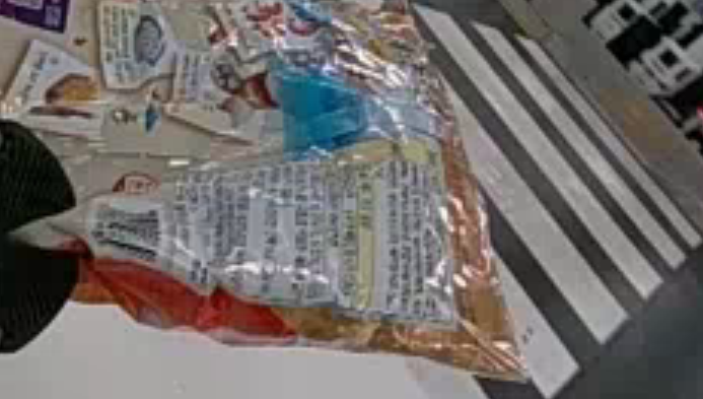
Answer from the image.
Where along the depth axis is the spot at (x=573, y=117), counting from the camera (meters)?
5.32 meters
Tell me whether the spot at (x=576, y=50) is closer to the camera than the spot at (x=680, y=65). (yes/no)
yes
Is the spot at (x=658, y=83) out past 4.3 meters from the camera? (yes/no)
yes
How far does the camera sit from the spot at (x=674, y=47) (meters)?
8.41 meters
Is it the spot at (x=299, y=376) or the spot at (x=622, y=345) that's farther from the camera?
the spot at (x=622, y=345)
how far is it the spot at (x=674, y=47) to the spot at (x=299, y=376)
In meters, please.
9.02 meters
